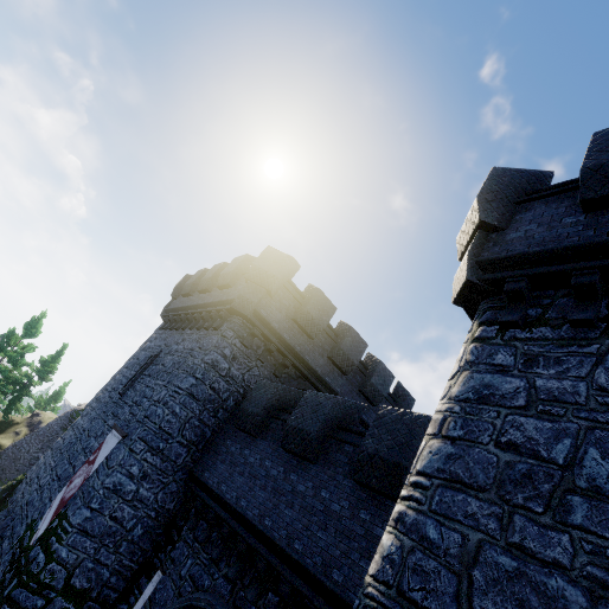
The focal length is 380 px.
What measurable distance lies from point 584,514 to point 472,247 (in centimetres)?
479

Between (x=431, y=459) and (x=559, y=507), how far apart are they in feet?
5.40

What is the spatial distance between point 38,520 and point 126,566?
3761 mm

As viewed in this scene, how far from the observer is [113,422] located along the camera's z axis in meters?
15.9

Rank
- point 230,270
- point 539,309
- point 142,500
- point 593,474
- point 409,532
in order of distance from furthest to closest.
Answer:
point 230,270 > point 142,500 > point 539,309 > point 409,532 > point 593,474

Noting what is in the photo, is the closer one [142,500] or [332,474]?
[332,474]

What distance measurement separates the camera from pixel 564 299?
19.9ft

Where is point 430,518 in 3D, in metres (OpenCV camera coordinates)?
(1.62, 2.75, 5.05)

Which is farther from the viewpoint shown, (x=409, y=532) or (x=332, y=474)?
(x=332, y=474)

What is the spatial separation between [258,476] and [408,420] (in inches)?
201

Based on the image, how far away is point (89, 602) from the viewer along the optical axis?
38.9 ft

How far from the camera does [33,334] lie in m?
33.4

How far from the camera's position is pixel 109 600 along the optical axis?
12185 mm

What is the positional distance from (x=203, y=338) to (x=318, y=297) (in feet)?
17.1

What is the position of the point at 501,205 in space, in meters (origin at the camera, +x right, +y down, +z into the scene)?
(4.05, -2.04, 7.76)

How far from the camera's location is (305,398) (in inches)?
455

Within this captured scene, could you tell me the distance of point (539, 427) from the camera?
4963 millimetres

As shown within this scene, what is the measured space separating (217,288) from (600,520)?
16.8 meters

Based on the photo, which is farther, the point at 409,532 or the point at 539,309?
the point at 539,309

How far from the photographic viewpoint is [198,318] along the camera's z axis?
60.2 feet

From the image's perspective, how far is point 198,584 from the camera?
1053cm

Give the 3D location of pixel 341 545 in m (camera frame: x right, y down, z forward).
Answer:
(0.76, 4.98, 8.10)

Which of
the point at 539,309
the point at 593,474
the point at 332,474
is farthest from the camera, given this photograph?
the point at 332,474
